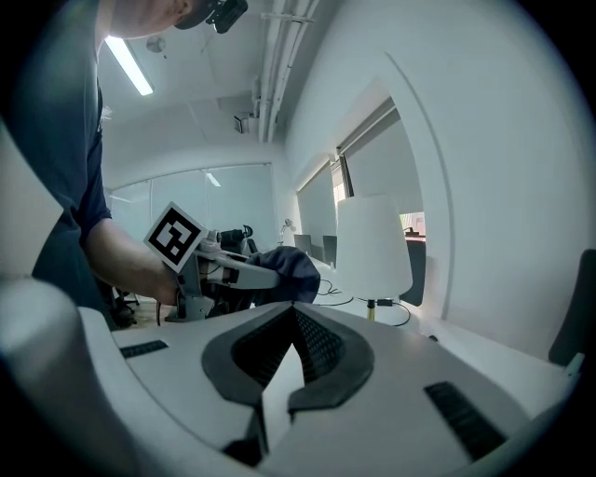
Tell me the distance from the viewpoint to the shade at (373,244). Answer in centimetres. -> 21.3 centimetres.
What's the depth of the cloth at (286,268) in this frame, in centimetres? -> 20.1 centimetres.
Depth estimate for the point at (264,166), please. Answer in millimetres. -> 2387 millimetres.
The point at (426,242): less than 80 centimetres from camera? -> Yes.
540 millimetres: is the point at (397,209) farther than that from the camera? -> No.
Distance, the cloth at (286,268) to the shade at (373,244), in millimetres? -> 145 millimetres.
